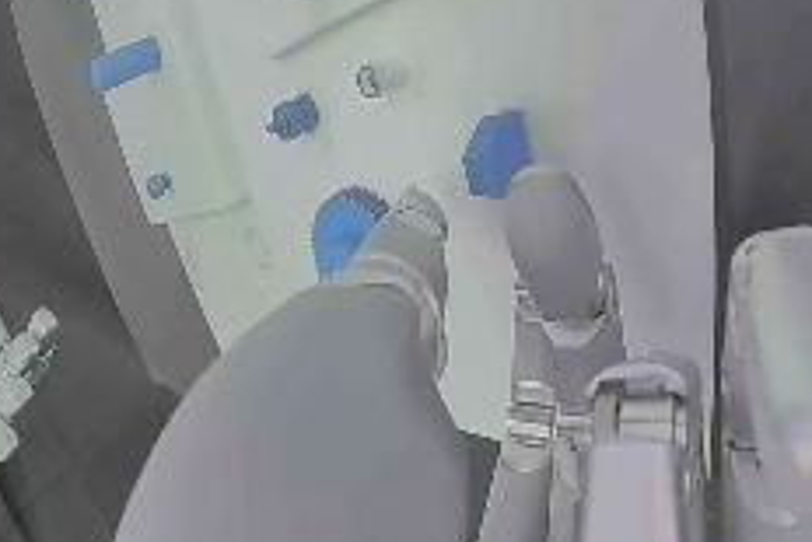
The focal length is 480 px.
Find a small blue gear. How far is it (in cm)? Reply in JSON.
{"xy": [348, 222], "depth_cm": 19.5}
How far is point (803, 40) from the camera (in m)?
0.094
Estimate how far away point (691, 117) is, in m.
0.114
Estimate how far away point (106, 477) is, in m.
0.982
